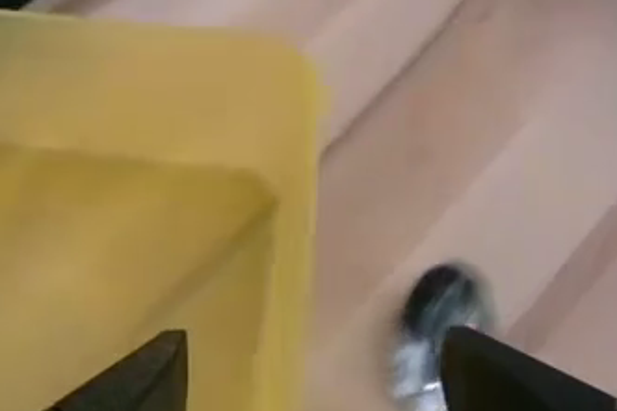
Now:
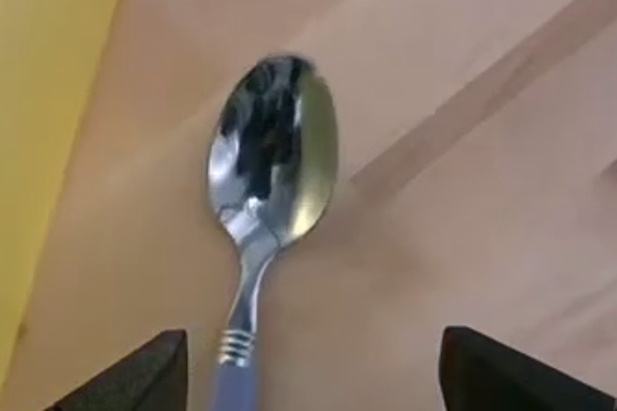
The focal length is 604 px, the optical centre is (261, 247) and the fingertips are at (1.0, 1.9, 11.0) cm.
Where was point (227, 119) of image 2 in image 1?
[407, 317]
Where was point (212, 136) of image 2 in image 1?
[388, 331]
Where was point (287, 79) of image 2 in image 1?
[457, 292]
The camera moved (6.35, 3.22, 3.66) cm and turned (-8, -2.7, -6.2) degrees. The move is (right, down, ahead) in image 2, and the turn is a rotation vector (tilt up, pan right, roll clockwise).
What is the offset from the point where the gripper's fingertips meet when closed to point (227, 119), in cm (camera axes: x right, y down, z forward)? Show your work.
Same point in image 1: (407, 317)
Lens distortion: small
Corrected for the turn = (407, 317) rotated by (8, 2.7, 6.2) degrees = (432, 250)
Disparity in x = 432 - 227 = 205 px
Pixels from centre = 432 - 261 = 171 px
Depth = (focal length · move right - pixels from centre · move ahead) / disparity = (604 · 6.35 - 171 · 3.66) / 205 = (3835.4 - 625.86) / 205 = 3209.54 / 205 = 15.7 cm
Right of the camera = (x - centre x) · depth / focal length = (227 - 261) · 15.7 / 604 = -0.9 cm
Down from the camera = (y - centre y) · depth / focal length = (119 - 247) · 15.7 / 604 = -3.3 cm
Offset = (right, down, depth) - fingertips = (-0.9, -3.3, 15.7) - (1.0, 1.9, 11.0) = (-1.9, -5.2, 4.7) cm
Would closing now pinch that exact spot? no
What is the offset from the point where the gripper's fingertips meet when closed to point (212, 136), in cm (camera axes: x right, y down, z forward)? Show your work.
Same point in image 1: (388, 331)
Lens distortion: small
Corrected for the turn = (388, 331) rotated by (8, 2.7, 6.2) degrees = (411, 261)
Disparity in x = 411 - 212 = 199 px
Pixels from centre = 411 - 261 = 150 px
Depth = (focal length · move right - pixels from centre · move ahead) / disparity = (604 · 6.35 - 150 · 3.66) / 199 = (3835.4 - 549) / 199 = 3286.4 / 199 = 16.5 cm
Right of the camera = (x - centre x) · depth / focal length = (212 - 261) · 16.5 / 604 = -1.3 cm
Down from the camera = (y - centre y) · depth / focal length = (136 - 247) · 16.5 / 604 = -3.0 cm
Offset = (right, down, depth) - fingertips = (-1.3, -3.0, 16.5) - (1.0, 1.9, 11.0) = (-2.3, -4.9, 5.5) cm
Would closing now pinch that exact spot? no
